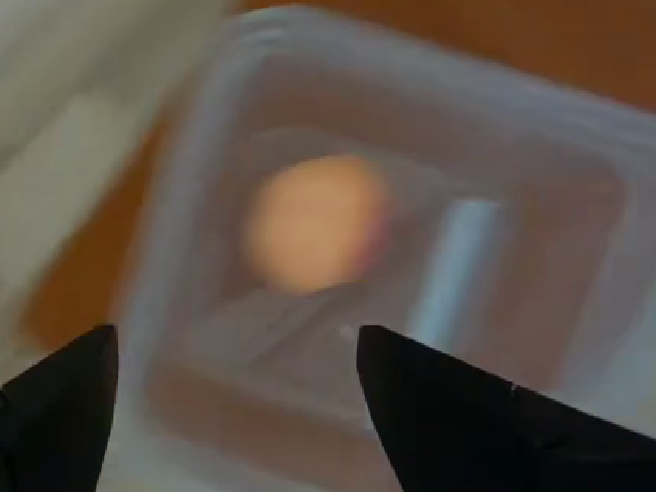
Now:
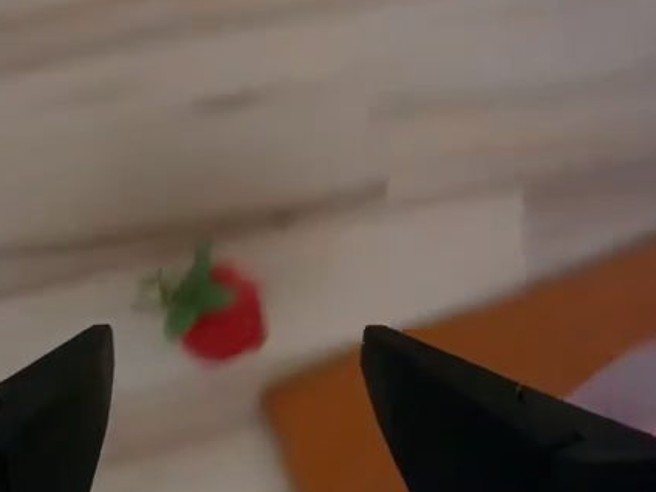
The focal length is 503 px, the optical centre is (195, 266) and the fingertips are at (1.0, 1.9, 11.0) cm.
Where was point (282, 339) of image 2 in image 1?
[0, 284]
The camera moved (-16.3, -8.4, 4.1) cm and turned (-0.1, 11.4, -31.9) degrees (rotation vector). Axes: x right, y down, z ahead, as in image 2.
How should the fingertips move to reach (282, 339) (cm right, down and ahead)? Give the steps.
In image 1: (0, 284)
Lens distortion: small
Without the rotation = (0, 284) rotated by (0.1, -11.4, 31.9) degrees = (-98, 139)
Parallax in x = -98 - 282 = -380 px
Pixels from centre = -98 - 195 = -293 px
Depth = (focal length · move right - pixels from centre · move ahead) / parallax = (503 · (-16.3) - (-293) · 4.1) / (-380) = (-8198.9 - (-1201.3)) / (-380) = -6997.6 / (-380) = 18.4 cm
Right of the camera = (x - centre x) · depth / focal length = (282 - 195) · 18.4 / 503 = 3.2 cm
Down from the camera = (y - centre y) · depth / focal length = (339 - 266) · 18.4 / 503 = 2.7 cm
Offset = (right, down, depth) - fingertips = (3.2, 2.7, 18.4) - (1.0, 1.9, 11.0) = (2.2, 0.8, 7.4) cm
Is that point where the fingertips would close? no
